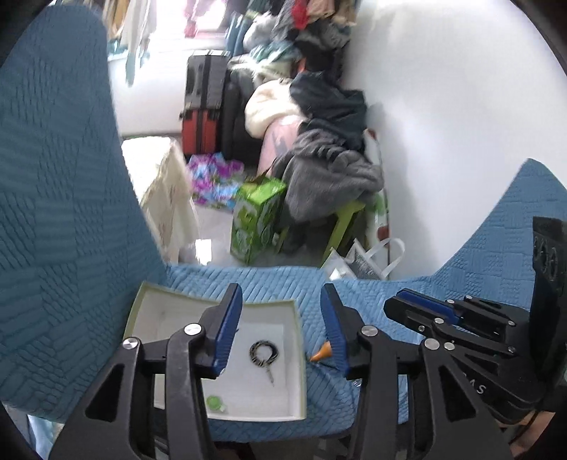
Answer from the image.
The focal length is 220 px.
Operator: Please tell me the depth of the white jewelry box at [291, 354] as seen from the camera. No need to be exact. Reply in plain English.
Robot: The white jewelry box at [291, 354] sits 12 inches from the camera.
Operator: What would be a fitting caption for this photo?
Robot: A robotic gripper hovers over small items on a bed in a cluttered bedroom.
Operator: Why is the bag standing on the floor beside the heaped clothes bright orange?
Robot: It isn't orange; the bag beside the heaped clothes is green.
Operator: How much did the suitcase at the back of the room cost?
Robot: The photo can't show its price.
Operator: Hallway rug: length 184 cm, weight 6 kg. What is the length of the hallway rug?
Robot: 184 cm
